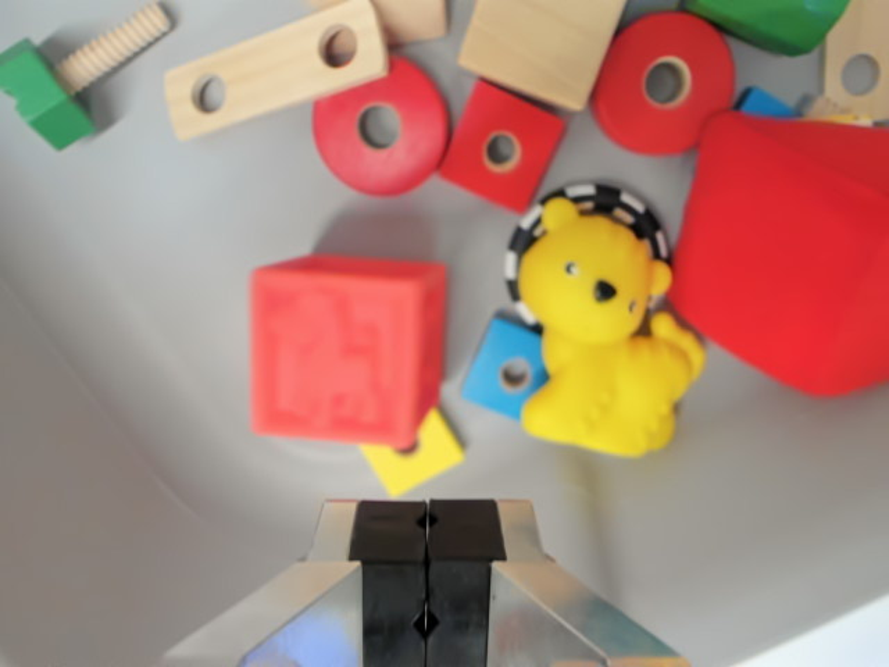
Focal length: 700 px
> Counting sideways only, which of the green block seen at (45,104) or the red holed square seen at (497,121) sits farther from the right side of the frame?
the green block
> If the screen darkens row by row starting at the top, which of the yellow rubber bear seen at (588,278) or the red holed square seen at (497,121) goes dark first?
the red holed square
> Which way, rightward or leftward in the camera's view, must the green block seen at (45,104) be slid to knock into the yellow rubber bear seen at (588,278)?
rightward
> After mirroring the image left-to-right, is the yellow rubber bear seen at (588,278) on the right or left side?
left
